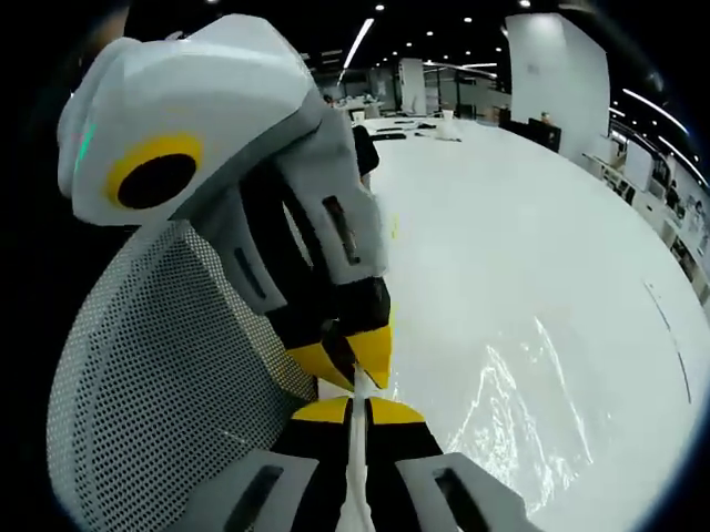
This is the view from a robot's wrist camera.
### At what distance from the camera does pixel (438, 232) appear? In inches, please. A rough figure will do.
12

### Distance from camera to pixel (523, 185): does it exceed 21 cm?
yes

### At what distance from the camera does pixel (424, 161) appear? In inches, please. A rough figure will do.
21

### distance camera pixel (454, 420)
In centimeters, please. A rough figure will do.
14

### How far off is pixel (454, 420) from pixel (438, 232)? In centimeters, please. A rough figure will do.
24

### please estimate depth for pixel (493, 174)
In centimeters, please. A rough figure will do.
45

